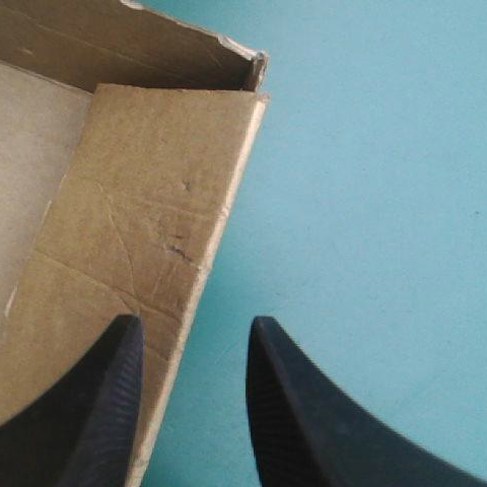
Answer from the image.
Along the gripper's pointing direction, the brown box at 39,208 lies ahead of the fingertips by 147 millimetres.
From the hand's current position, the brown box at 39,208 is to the left.
